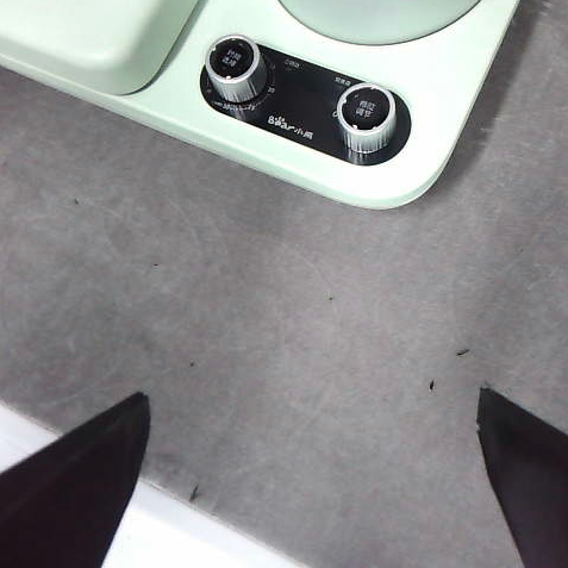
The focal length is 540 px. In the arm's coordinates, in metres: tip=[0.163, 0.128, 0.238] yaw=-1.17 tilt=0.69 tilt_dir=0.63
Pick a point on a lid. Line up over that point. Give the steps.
Lid: pixel (104, 43)
Going straight down, the gripper lands at: (375, 432)
Offset right in the image ≈ -0.146 m
Offset up in the image ≈ 0.214 m
Image right, in the arm's axes = (cos(yaw), sin(yaw)) = (cos(-1.17), sin(-1.17)) = (0.390, -0.921)
Image up, in the arm's axes = (-sin(yaw), cos(yaw)) = (0.921, 0.390)
Move = offset right × image right + offset up × image up = -0.146 × (0.390, -0.921) + 0.214 × (0.921, 0.390) = (0.140, 0.218) m
New position = tip + move = (0.163, 0.128) + (0.140, 0.218) = (0.303, 0.346) m
Length of the move = √(0.140² + 0.218²) = 0.259 m
Lined up already (within 0.02 m)? 0.259 ≥ 0.02, so no
